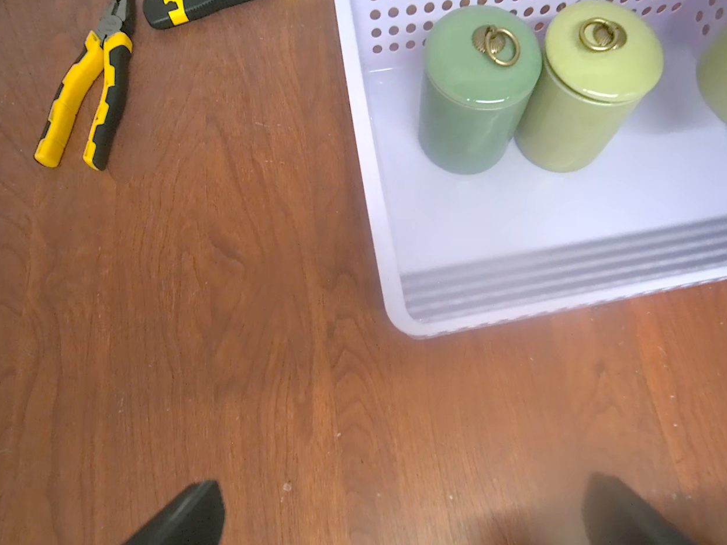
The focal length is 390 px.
Input: To reach the green canister at [483, 58], how far do I go left or right, up or down, forward or back (cm)?
Output: Head 5.0 cm to the right, 8.7 cm up and 22.3 cm forward.
Input: left or right to line up w/ the basket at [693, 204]?
Output: For the basket, it's right.
Input: What's the depth to the basket (cm)?
Output: 32.7 cm or so.
